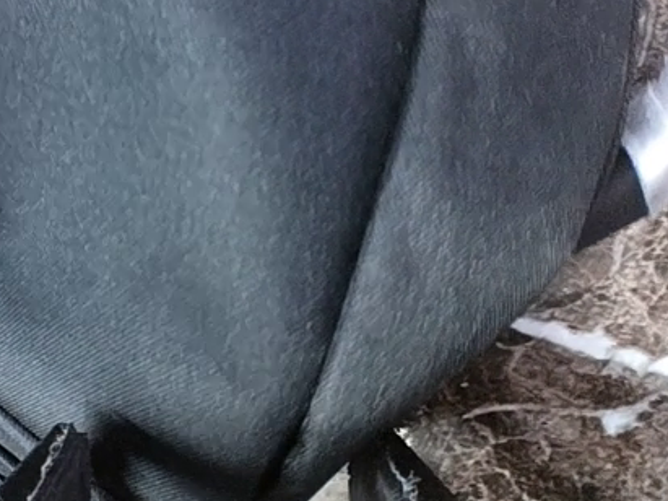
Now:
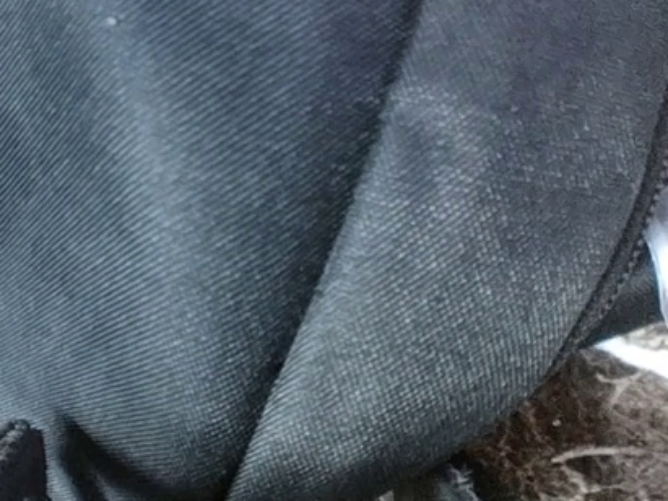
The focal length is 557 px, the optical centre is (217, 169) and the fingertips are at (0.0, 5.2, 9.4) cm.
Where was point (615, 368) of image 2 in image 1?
[512, 337]
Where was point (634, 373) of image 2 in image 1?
[529, 340]
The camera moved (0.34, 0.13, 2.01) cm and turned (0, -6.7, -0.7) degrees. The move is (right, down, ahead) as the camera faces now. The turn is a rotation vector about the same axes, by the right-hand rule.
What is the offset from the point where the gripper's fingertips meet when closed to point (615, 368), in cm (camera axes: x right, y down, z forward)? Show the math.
Match in image 1: (512, 337)
Lens distortion: too large to triangulate
Estimated depth ~ 8.4 cm
Right of the camera ~ 7.7 cm
Down from the camera ~ 3.8 cm
From the fingertips = (right, down, depth) - fingertips = (7.7, 3.8, 8.4) - (0.0, 5.2, 9.4) = (7.7, -1.4, -1.0) cm
If I closed now, would that point be between the fingertips? no
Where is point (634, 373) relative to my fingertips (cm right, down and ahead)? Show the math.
Match in image 1: (529, 340)
Lens distortion: too large to triangulate
Estimated depth ~ 8.1 cm
Right of the camera ~ 8.0 cm
Down from the camera ~ 3.9 cm
From the fingertips = (right, down, depth) - fingertips = (8.0, 3.9, 8.1) - (0.0, 5.2, 9.4) = (8.0, -1.3, -1.3) cm
If I closed now, would that point be between the fingertips? no
